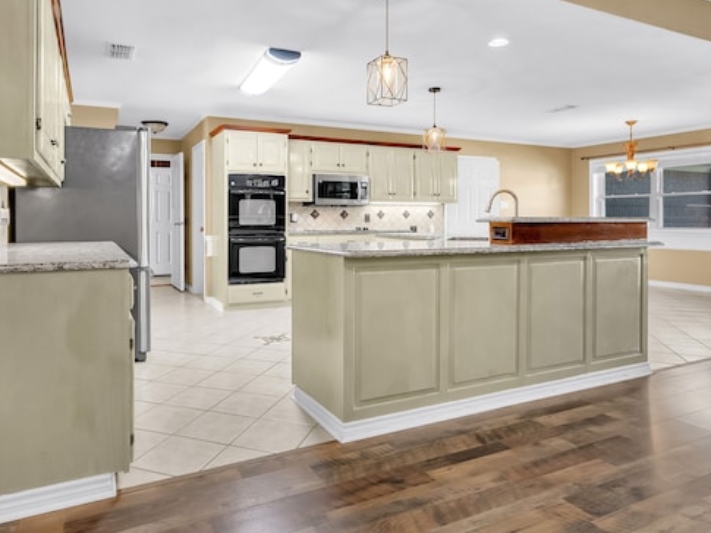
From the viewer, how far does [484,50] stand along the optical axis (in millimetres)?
4412

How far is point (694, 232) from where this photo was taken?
8.18 meters

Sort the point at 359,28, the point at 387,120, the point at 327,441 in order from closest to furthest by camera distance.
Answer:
the point at 327,441 < the point at 359,28 < the point at 387,120

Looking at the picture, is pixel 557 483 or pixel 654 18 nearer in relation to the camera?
pixel 557 483

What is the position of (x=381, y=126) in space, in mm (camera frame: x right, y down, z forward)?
(377, -2015, 7804)

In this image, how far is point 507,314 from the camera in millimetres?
3046

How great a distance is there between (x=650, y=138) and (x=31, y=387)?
920 cm

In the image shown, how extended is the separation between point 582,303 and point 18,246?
3533 mm

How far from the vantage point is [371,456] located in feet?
7.97

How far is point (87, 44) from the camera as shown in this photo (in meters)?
4.19

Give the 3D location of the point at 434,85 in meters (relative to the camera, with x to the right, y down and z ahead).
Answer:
(0.81, -1.86, 5.57)

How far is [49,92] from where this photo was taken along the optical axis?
2.25 metres

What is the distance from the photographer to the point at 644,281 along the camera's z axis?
367 centimetres

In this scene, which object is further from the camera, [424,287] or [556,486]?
[424,287]

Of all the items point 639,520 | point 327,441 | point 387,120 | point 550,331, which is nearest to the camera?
point 639,520

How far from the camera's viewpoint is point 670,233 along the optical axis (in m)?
8.50

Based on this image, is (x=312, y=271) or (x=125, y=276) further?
(x=312, y=271)

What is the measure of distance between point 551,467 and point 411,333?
0.86m

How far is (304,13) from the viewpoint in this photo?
3.62 meters

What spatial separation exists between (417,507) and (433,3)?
9.66ft

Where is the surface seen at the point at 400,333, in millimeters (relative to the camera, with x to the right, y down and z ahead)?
(225, 331, 2708)

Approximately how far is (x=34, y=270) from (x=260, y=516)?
1158 millimetres

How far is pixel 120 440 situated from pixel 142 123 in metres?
6.43
